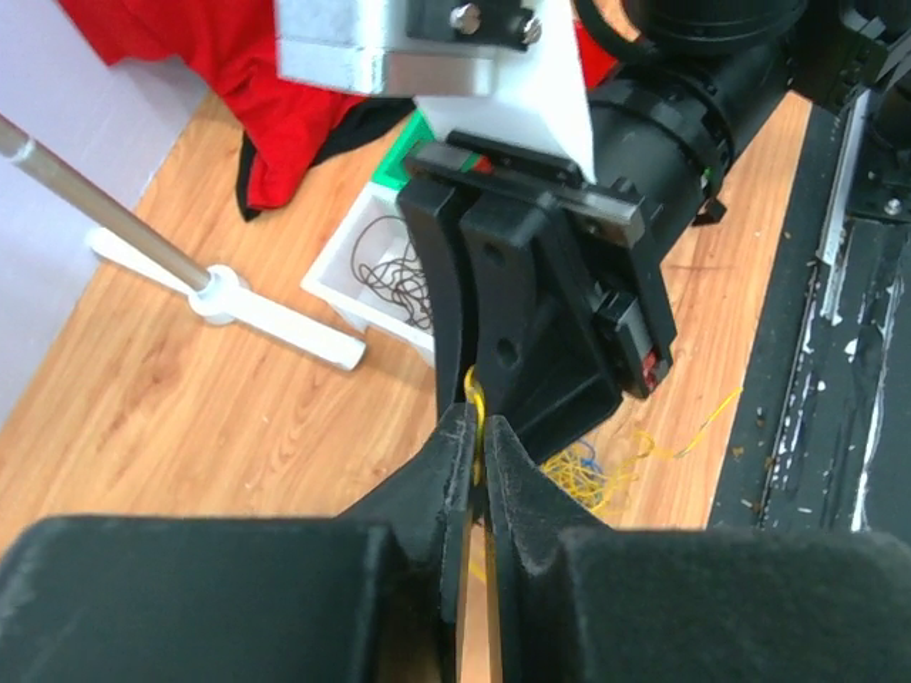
Quick check: fingertips to the white tray at <339, 275>, along the approach axis, how far?
Around 13.2 inches.
Please say if the white tray at <339, 275> is on the left or right of the tool.
Left.
